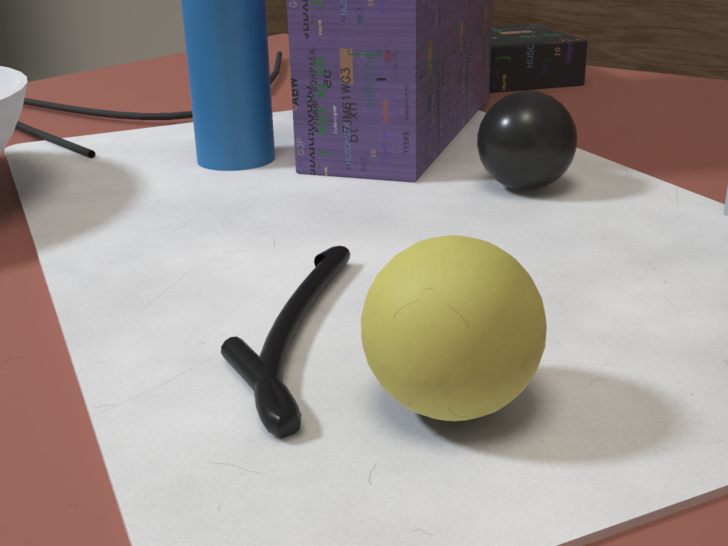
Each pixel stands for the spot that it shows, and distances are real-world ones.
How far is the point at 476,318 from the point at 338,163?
211mm

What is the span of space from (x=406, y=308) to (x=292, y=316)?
0.066 metres

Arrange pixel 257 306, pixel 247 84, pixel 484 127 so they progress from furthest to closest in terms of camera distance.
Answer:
pixel 247 84, pixel 484 127, pixel 257 306

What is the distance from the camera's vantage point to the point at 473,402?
195mm

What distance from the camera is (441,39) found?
1.307ft

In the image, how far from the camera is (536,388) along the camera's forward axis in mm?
225

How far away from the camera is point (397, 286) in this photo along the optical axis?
19.6 centimetres

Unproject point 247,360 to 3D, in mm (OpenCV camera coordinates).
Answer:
(-29, 22, 229)

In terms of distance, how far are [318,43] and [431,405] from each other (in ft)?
0.709

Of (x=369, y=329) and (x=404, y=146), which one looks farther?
(x=404, y=146)

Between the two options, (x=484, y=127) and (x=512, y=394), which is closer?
(x=512, y=394)

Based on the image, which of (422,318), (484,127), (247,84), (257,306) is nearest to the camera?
(422,318)

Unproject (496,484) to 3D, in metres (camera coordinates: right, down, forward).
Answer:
(0.028, 0.045, 0.190)

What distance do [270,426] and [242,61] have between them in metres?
0.224

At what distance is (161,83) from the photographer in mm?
604

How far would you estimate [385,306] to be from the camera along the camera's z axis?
0.645 ft

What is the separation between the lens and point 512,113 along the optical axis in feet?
1.143

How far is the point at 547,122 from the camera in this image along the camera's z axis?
34.6 cm

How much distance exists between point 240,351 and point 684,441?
0.110m

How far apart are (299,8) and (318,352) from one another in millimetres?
179

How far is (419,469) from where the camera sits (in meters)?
0.195

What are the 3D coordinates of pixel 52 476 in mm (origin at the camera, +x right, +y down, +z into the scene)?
(-69, 45, 200)
